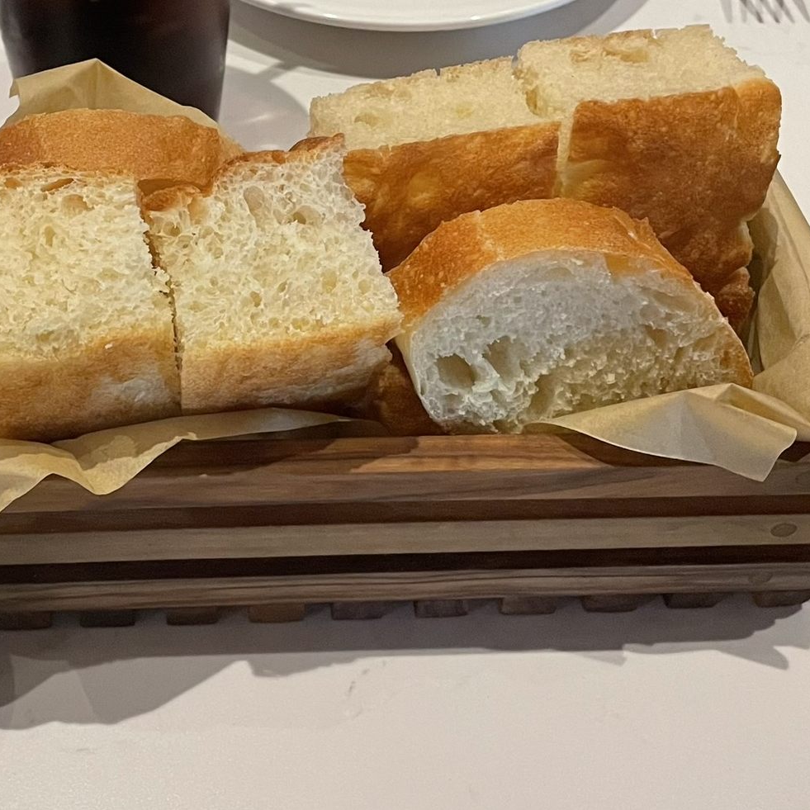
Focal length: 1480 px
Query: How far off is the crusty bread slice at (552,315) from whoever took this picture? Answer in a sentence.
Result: The distance from the camera to the crusty bread slice at (552,315) is 38 cm.
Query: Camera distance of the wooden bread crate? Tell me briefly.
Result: The wooden bread crate sits 39 cm from the camera.
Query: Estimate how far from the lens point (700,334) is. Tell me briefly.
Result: The scene depth at point (700,334) is 39 cm.
